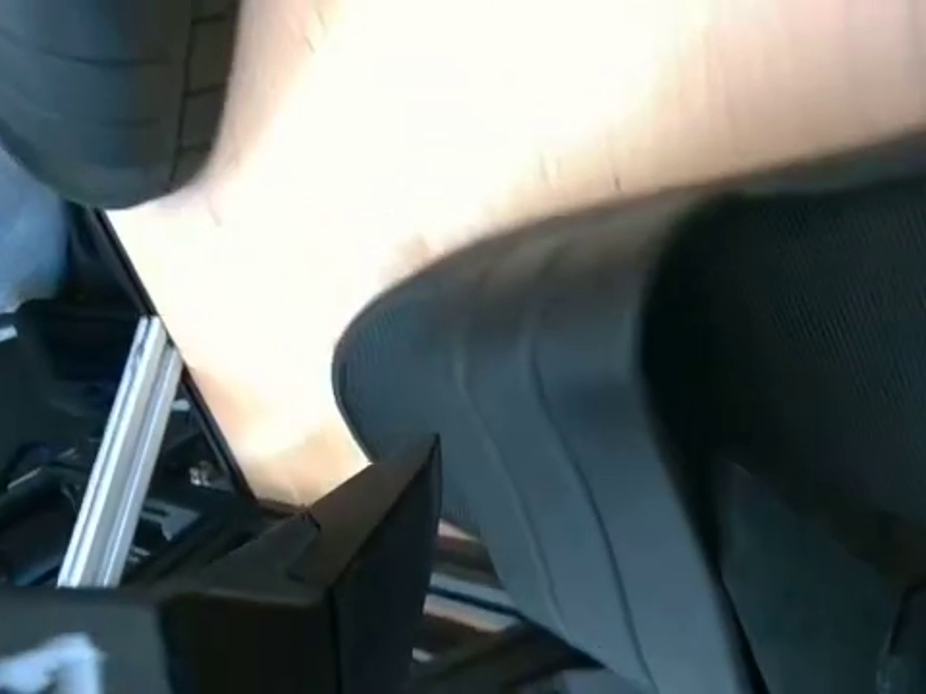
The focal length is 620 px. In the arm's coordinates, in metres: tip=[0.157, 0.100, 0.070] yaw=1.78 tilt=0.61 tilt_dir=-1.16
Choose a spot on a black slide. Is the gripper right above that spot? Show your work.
Black slide: at (95, 74)
Where the gripper would land: (578, 442)
Offset right in the image: about -0.161 m
Offset up in the image: about 0.057 m
Image right, in the arm's axes = (cos(yaw), sin(yaw)) = (cos(1.78), sin(1.78)) = (-0.208, 0.978)
Image up, in the arm's axes = (-sin(yaw), cos(yaw)) = (-0.978, -0.208)
Move = offset right * image right + offset up * image up = -0.161 * (-0.208, 0.978) + 0.057 * (-0.978, -0.208) = (-0.022, -0.169) m
New position = tip + move = (0.157, 0.100) + (-0.022, -0.169) = (0.135, -0.069) m
Length of the move = sqrt((-0.022)^2 + (-0.169)^2) = 0.170 m
Lined up (within 0.02 m)? 0.170 >= 0.02, so no
